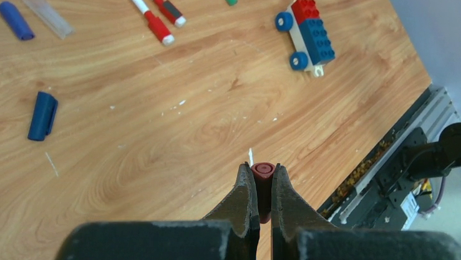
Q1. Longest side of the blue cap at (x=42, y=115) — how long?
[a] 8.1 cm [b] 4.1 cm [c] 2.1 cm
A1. [b] 4.1 cm

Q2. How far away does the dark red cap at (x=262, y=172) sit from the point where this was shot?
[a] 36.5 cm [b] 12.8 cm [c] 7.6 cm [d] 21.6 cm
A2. [b] 12.8 cm

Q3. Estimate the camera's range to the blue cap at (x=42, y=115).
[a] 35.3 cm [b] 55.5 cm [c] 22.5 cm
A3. [c] 22.5 cm

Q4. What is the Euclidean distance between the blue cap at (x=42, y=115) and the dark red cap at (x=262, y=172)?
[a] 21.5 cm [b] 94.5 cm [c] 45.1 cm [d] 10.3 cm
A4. [a] 21.5 cm

